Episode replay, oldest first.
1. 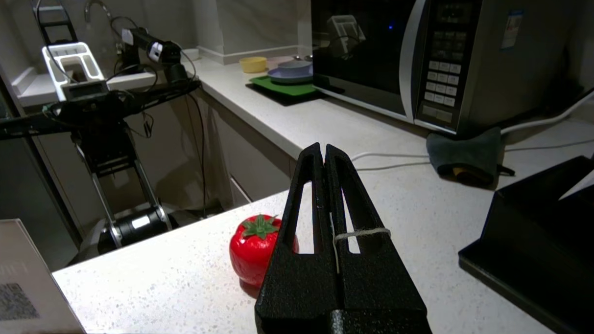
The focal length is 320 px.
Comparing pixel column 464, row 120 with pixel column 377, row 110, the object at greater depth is pixel column 377, row 110.
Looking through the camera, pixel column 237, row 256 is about thirteen inches away.
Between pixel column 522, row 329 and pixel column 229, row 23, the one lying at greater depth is pixel column 229, row 23.
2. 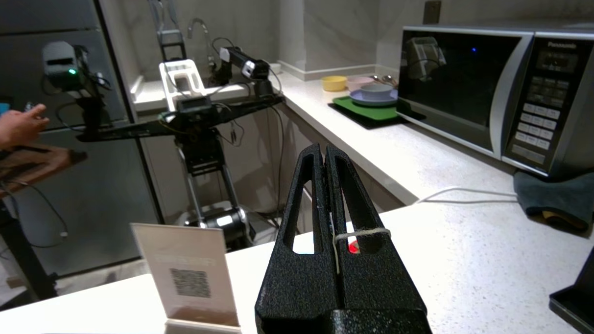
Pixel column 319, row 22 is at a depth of fifty-nine inches.
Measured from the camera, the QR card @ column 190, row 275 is fourteen inches away.
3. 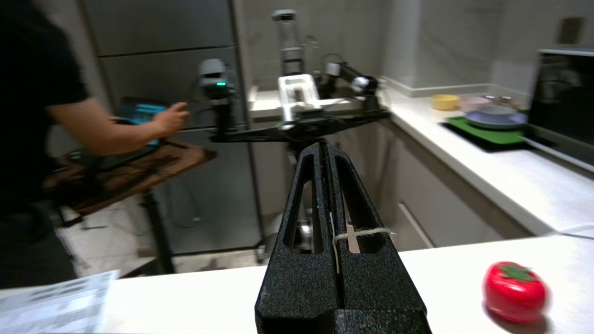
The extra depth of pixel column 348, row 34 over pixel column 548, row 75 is forty-eight inches.
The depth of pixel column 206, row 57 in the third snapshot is sixty-one inches.
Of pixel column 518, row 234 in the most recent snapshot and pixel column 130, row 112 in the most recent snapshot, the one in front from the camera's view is pixel column 518, row 234 in the most recent snapshot.
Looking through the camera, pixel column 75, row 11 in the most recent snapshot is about fifty-four inches away.
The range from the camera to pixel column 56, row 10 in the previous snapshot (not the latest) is fifty inches.
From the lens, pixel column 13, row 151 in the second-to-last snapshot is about forty-two inches away.
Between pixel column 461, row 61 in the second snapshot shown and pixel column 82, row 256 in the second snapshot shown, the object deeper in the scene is pixel column 82, row 256 in the second snapshot shown.
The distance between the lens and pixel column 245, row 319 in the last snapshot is eighteen inches.
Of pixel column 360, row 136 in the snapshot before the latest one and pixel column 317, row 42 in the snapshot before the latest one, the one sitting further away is pixel column 317, row 42 in the snapshot before the latest one.
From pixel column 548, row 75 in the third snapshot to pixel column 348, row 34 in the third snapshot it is fifty-five inches.
